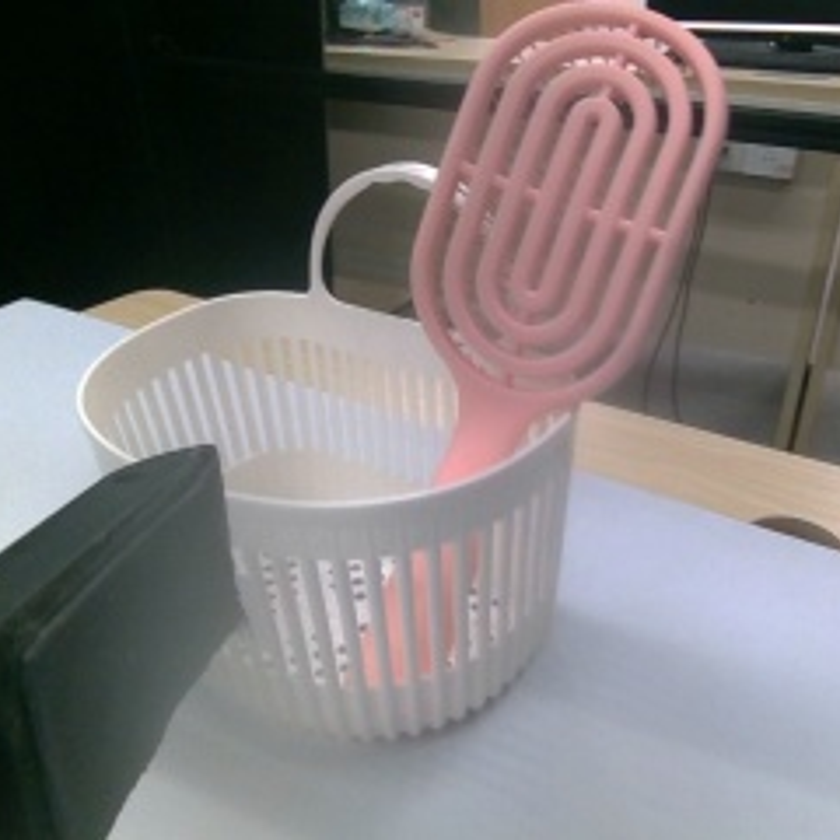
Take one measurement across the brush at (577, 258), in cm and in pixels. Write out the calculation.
Actual size ~ 7.2 cm
Edge pixels: (429, 207), (667, 289)
Apparent size = sqrt((667 - 429)**2 + (289 - 207)**2) = 252 px
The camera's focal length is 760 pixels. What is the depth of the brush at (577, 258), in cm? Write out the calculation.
Distance from the camera = focal length * actual size / apparent size = 760 * 7.2 / 252 = 21.7 cm
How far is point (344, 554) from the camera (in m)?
0.190
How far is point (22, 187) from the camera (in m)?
1.338
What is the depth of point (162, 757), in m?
0.232
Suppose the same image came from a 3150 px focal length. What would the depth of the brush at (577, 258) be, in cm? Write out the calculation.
Distance from the camera = focal length * actual size / apparent size = 3150 * 7.2 / 252 = 90.0 cm
